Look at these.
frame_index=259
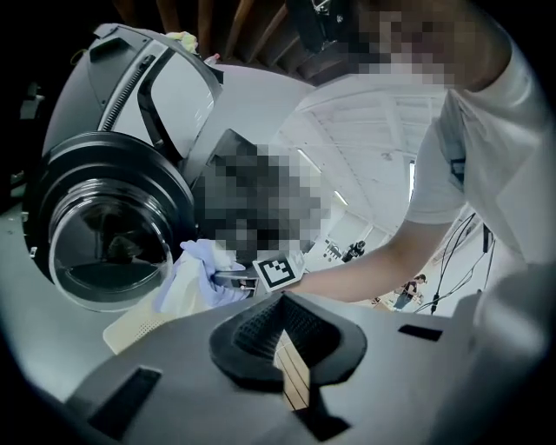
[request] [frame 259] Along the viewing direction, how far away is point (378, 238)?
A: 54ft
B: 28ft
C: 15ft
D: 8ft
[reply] C
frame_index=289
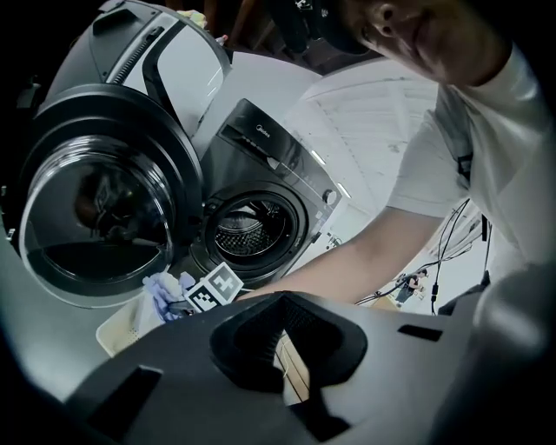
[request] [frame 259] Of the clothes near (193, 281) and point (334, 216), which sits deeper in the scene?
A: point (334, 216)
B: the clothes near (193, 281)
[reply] A
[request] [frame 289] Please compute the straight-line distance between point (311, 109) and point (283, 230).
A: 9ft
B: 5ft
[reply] A
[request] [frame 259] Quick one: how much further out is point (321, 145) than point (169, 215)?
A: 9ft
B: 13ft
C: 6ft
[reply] A
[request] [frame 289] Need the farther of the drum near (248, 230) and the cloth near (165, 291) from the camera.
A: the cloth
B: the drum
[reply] B
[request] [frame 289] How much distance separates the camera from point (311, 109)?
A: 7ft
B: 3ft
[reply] A
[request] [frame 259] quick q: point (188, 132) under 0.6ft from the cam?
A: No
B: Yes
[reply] A
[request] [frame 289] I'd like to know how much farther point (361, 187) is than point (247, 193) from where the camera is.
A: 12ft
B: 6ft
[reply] A
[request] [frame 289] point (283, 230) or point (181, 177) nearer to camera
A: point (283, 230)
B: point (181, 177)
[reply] B
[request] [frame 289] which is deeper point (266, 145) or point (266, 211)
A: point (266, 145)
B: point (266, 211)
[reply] B
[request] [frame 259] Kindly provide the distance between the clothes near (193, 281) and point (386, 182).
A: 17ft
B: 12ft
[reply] B
